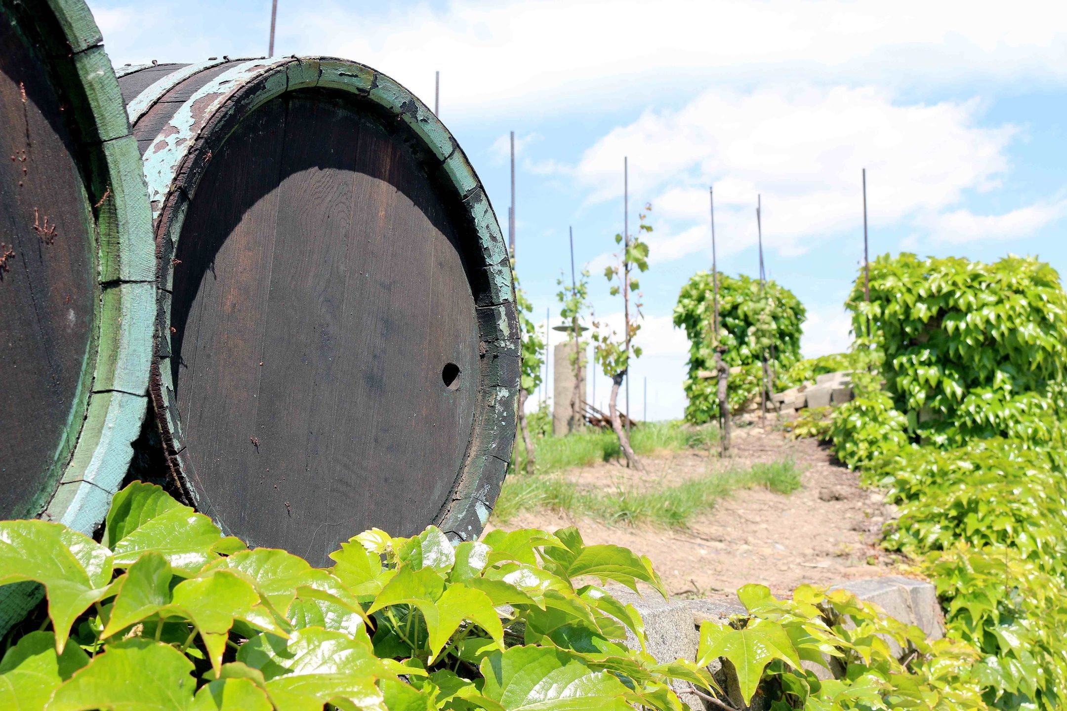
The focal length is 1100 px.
Of the two, the green painted hoop at pixel 447,172 and the stone block at pixel 903,601, the one nearest the camera is the green painted hoop.
The camera depth at the wooden barrel at pixel 323,305 is 4.6 ft.
Of the surface at 420,581 and the surface at 907,487, the more distant from the viewpoint is the surface at 907,487.
The picture puts the surface at 449,277 at a depth of 5.2 ft.
Measured from the camera, the surface at 316,337 is 4.6 ft away.
The surface at 449,277 and the surface at 420,581 sit about 1.7 ft from each other.
